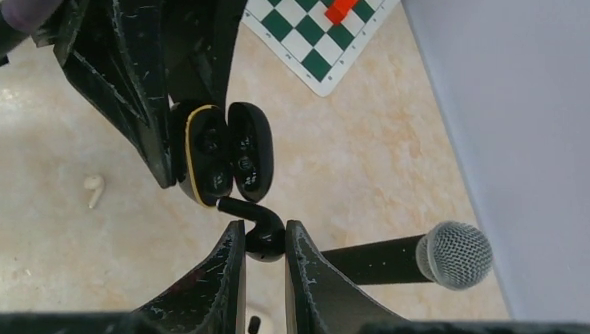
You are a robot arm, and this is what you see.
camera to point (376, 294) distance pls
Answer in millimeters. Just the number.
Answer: 540
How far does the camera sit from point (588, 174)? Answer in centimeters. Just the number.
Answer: 56.2
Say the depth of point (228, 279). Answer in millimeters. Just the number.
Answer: 91
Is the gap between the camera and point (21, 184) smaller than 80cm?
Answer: Yes
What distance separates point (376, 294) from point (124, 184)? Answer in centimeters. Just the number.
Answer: 32.7
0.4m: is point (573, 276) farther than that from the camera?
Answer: Yes
